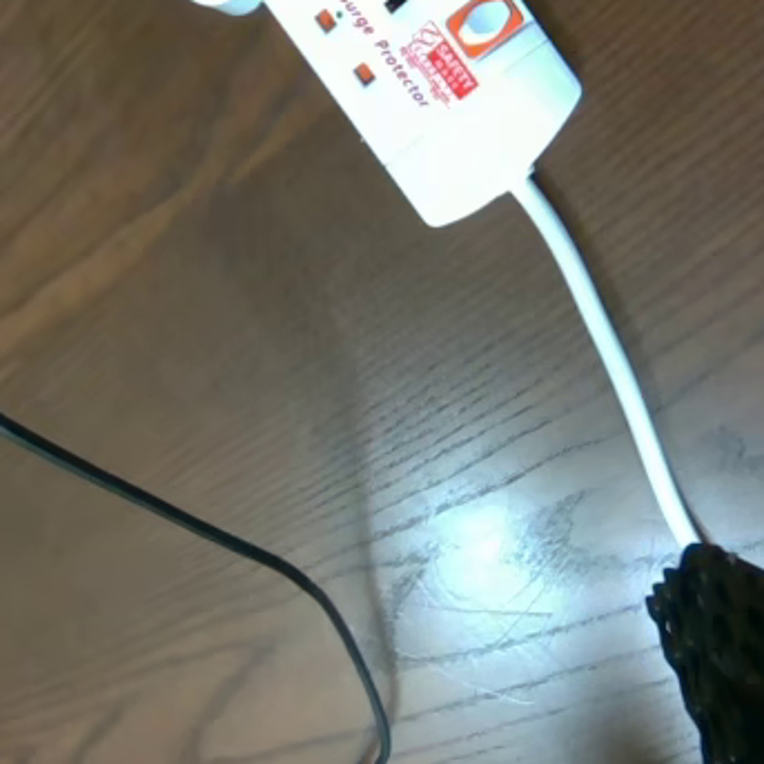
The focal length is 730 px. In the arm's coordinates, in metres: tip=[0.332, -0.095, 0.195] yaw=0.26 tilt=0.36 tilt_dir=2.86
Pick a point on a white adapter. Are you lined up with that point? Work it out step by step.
White adapter: pixel (426, 47)
Going straight down, the gripper lands at: (441, 335)
Error right in the image ≈ -0.007 m
Error up in the image ≈ 0.101 m
Image right, in the arm's axes = (cos(yaw), sin(yaw)) = (cos(0.26), sin(0.26)) = (0.966, 0.257)
Image up, in the arm's axes = (-sin(yaw), cos(yaw)) = (-0.257, 0.966)
Move = error right × image right + error up × image up = -0.007 × (0.966, 0.257) + 0.101 × (-0.257, 0.966) = (-0.033, 0.096) m
Target = tip + move = (0.332, -0.095) + (-0.033, 0.096) = (0.299, 0.001) m
Distance to move = √((-0.033)² + 0.096²) = 0.102 m
Lined up (within 0.02 m)? 0.102 ≥ 0.02, so no
